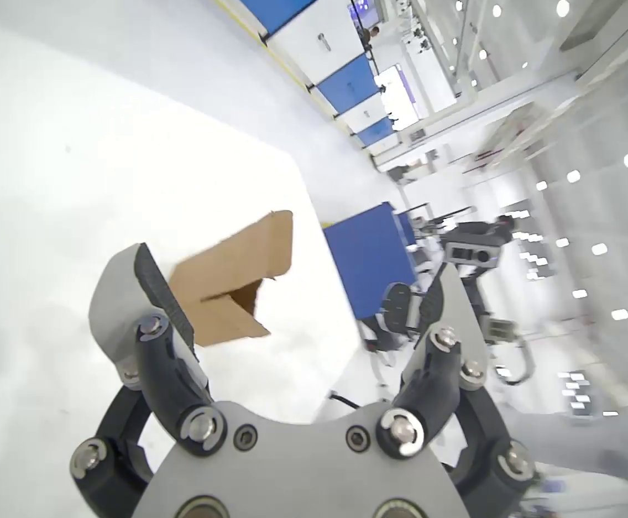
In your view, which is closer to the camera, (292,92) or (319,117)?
(292,92)

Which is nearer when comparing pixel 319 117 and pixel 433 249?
pixel 433 249

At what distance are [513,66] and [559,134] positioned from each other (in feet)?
6.18

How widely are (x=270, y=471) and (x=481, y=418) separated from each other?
0.06 m

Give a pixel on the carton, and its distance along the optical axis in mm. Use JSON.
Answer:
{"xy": [233, 281], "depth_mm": 238}

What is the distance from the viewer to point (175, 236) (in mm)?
340

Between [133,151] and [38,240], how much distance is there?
0.17 m

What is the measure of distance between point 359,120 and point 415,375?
603.3 centimetres

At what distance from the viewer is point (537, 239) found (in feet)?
21.12

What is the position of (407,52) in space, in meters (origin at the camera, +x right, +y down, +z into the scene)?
(2.114, -4.634, 5.752)

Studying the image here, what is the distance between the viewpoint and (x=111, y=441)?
6.9 cm

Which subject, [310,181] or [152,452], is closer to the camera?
[152,452]

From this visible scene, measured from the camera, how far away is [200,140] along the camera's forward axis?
44.6 centimetres

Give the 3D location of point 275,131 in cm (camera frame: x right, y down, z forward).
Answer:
(-38.1, -124.7, 253.8)

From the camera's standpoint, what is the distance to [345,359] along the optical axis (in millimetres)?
650

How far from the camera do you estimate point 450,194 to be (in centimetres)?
689.6

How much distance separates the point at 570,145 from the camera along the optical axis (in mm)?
5654

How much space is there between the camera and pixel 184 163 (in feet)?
1.29
